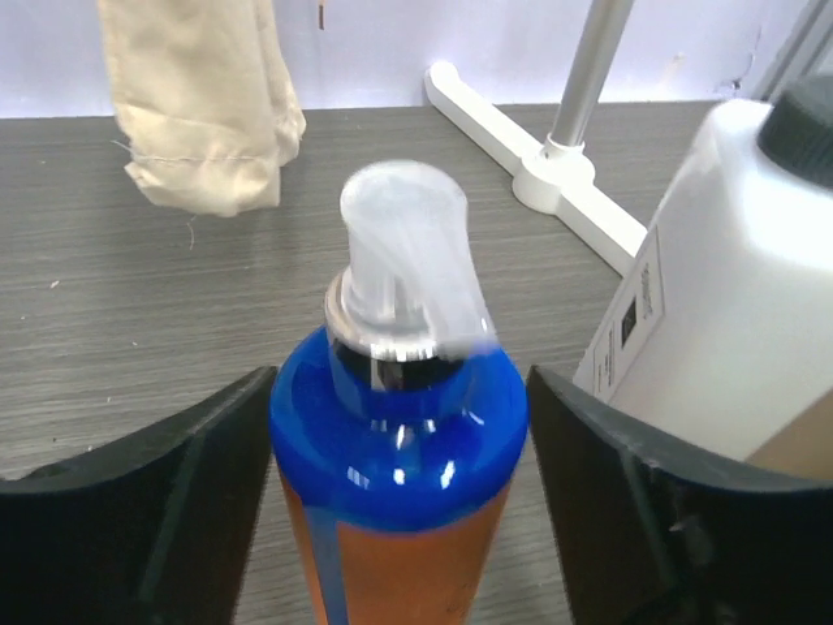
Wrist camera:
lateral correction for the white bottle at <710, 348>: right: 0.084 m
lateral correction for the beige garment at <210, 113>: left: 0.090 m
camera depth of the white bottle at <710, 348>: 0.138 m
Euclidean distance to the blue-capped bottle at <397, 419> from fingertips: 0.048 m
